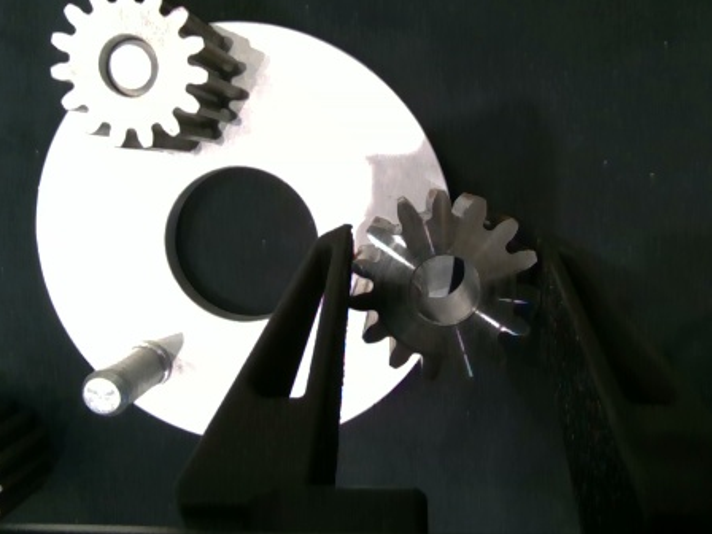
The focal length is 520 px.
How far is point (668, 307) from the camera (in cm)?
17.3
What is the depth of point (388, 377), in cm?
16.8
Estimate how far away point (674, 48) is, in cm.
15.9
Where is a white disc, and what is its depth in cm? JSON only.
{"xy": [325, 131], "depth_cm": 15.8}
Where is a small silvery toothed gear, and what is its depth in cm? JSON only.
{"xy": [151, 67], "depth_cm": 13.1}
